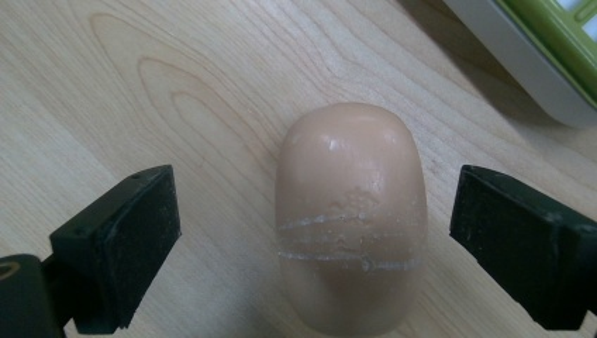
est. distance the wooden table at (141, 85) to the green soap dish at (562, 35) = 16 centimeters
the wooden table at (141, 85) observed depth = 14 centimeters
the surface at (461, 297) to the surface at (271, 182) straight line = 10 centimeters
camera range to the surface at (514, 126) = 13 centimeters
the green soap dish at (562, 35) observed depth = 10 centimeters
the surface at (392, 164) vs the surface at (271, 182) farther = The surface at (271, 182)
